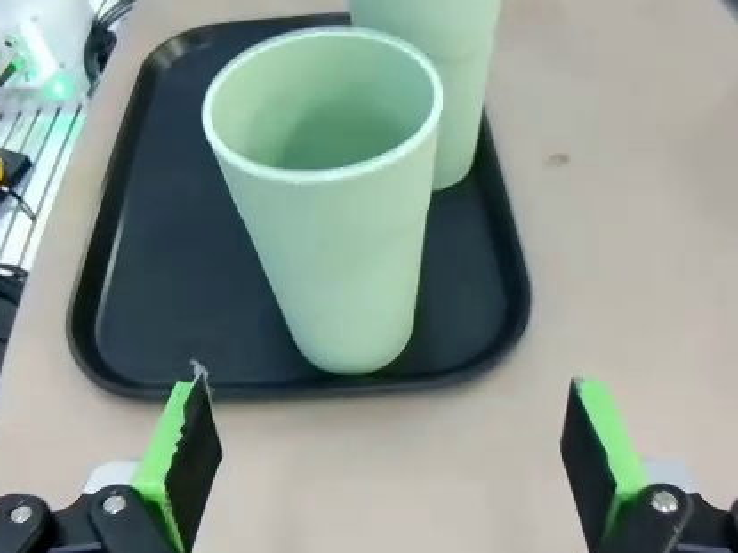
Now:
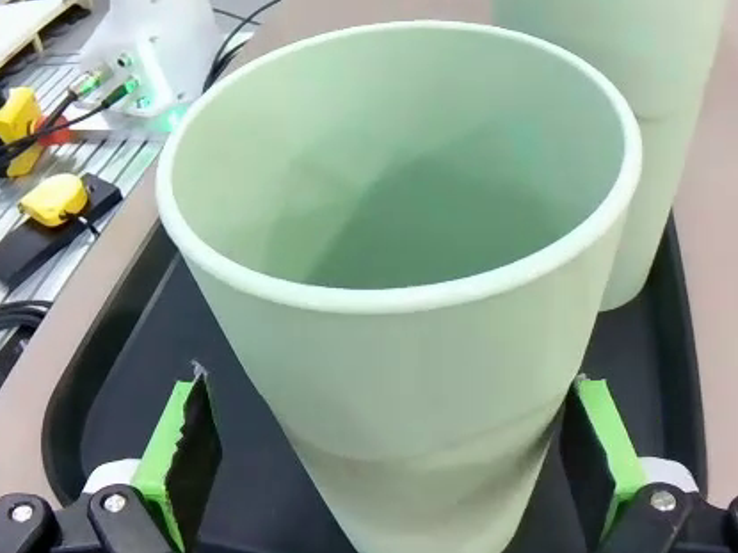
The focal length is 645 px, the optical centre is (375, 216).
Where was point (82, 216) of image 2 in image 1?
[3, 185]
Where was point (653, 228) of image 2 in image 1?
[471, 123]
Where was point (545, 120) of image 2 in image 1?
[393, 78]
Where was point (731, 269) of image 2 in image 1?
[535, 148]
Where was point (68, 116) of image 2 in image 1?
out of view
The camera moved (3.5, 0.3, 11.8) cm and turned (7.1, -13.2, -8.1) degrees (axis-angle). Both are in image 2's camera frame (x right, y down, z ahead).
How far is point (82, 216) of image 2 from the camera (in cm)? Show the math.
Same point in image 1: (3, 185)
Lens distortion: too large to triangulate
Depth ≈ 58.4 cm
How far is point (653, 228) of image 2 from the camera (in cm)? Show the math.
Same point in image 1: (471, 123)
Lens distortion: too large to triangulate
Depth ≈ 24.2 cm
